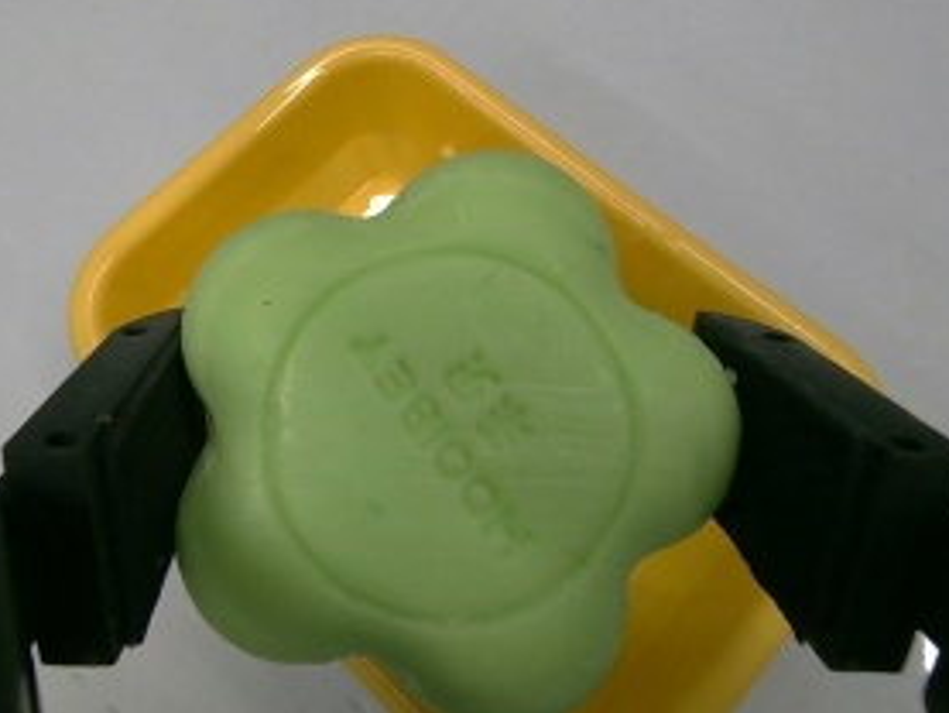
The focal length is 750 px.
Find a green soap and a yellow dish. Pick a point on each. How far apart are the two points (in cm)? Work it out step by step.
Green soap: at (474, 440), depth ≈ 6.9 cm
Yellow dish: at (381, 107), depth ≈ 15.9 cm
Difference in the image plane ≈ 5.8 cm
Depth difference = 15.9 - 6.9 = 9.0 cm
Distance = √(difference in the image plane² + depth difference²) = √(5.8² + 9.0²) = 10.7 cm
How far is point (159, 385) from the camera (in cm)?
7.8
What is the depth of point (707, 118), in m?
0.18
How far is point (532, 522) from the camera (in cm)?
6.8
